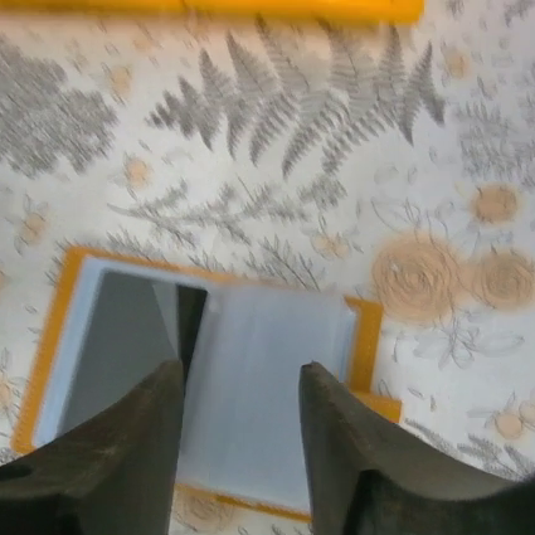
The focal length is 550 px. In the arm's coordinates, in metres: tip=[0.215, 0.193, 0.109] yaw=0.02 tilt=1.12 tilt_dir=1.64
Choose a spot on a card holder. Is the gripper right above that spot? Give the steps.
Card holder: at (271, 351)
Going straight down, the gripper lands at: (265, 401)
Offset right in the picture: about 0.003 m
Offset up in the picture: about 0.022 m
Picture right, in the arm's axes = (cos(yaw), sin(yaw)) = (cos(0.02), sin(0.02)) = (1.000, 0.020)
Picture up, in the arm's axes = (-sin(yaw), cos(yaw)) = (-0.020, 1.000)
Move = offset right * picture right + offset up * picture up = 0.003 * (1.000, 0.020) + 0.022 * (-0.020, 1.000) = (0.003, 0.022) m
New position = tip + move = (0.215, 0.193) + (0.003, 0.022) = (0.218, 0.215) m
Length of the move = sqrt(0.003^2 + 0.022^2) = 0.022 m
Lined up (within 0.02 m)? 0.022 >= 0.02, so no
